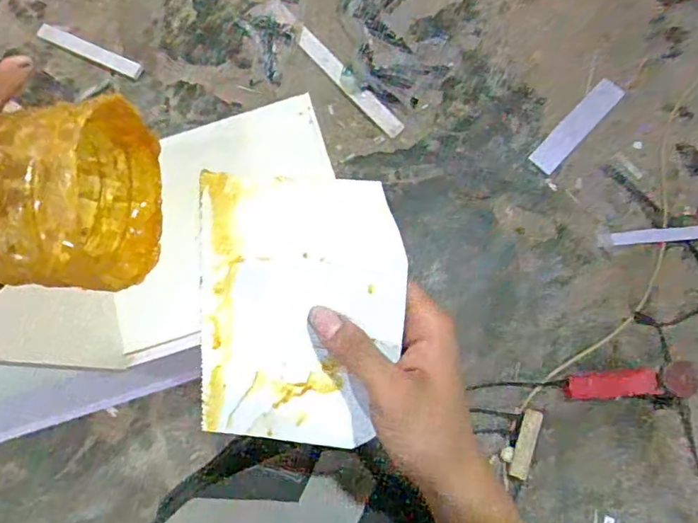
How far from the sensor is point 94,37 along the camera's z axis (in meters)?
1.65

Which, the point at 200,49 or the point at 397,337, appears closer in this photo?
the point at 397,337

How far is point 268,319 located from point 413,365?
0.09 m

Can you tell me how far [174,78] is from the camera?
1.61 m

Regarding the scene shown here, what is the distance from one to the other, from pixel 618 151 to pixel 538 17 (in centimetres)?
47.7

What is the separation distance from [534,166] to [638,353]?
0.56 metres

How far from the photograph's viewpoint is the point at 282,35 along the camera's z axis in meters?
1.66

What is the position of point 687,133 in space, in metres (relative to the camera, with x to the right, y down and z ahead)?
(0.967, -0.366, 1.561)

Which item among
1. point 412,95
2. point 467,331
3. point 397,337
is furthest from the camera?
point 412,95

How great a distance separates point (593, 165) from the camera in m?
1.60

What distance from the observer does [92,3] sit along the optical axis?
167.3 cm

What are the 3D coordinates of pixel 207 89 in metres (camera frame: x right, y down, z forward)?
(-0.414, -0.505, 1.601)

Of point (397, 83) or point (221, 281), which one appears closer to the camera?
point (221, 281)

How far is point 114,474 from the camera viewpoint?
53.01 inches

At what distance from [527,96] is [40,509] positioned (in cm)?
169.5

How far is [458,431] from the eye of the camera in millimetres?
288

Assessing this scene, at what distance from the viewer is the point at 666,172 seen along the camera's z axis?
1.53 m

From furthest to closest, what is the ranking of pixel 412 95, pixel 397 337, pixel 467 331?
pixel 412 95, pixel 467 331, pixel 397 337

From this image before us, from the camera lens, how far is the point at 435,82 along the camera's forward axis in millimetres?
1569

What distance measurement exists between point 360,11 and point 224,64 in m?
0.46

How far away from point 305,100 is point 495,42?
91.9cm

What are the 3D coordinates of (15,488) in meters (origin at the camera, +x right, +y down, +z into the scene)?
(-0.811, 0.552, 1.327)
